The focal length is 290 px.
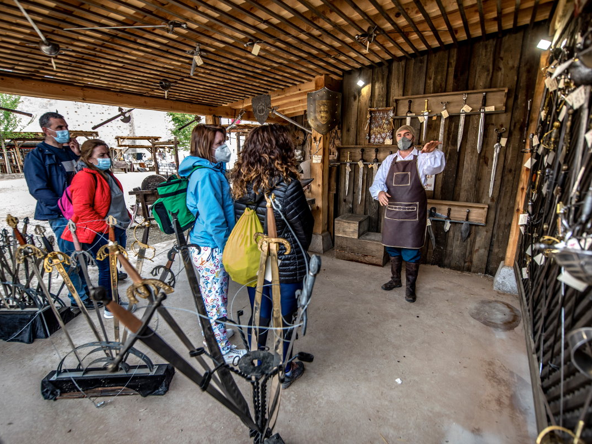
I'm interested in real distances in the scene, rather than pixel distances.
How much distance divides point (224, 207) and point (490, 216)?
323cm

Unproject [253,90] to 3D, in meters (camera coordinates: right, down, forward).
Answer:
(-0.75, -2.33, 5.25)

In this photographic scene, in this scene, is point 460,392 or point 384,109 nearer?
point 460,392

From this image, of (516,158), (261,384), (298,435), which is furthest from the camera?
(516,158)

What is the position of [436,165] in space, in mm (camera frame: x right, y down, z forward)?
(1409, -568, 2896)

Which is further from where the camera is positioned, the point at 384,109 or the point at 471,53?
the point at 384,109

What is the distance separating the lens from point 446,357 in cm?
221

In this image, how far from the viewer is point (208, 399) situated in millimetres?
1898

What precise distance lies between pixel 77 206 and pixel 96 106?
843 inches

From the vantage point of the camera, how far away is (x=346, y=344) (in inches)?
94.1

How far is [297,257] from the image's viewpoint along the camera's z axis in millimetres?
1769

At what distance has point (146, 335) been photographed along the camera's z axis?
0.96 meters

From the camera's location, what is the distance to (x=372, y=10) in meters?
2.59

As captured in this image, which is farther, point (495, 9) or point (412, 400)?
point (495, 9)

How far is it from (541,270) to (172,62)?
4.29 m

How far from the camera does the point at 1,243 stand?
129 inches

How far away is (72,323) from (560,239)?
3.61 m

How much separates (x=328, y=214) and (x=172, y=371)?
10.8ft

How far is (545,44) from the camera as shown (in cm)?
238

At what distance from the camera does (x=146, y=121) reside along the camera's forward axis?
22.4 metres

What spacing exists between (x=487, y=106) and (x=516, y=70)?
0.43 m

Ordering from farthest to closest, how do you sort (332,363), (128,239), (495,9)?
(128,239), (495,9), (332,363)

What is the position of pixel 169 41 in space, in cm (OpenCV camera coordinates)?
(-131, -187, 309)
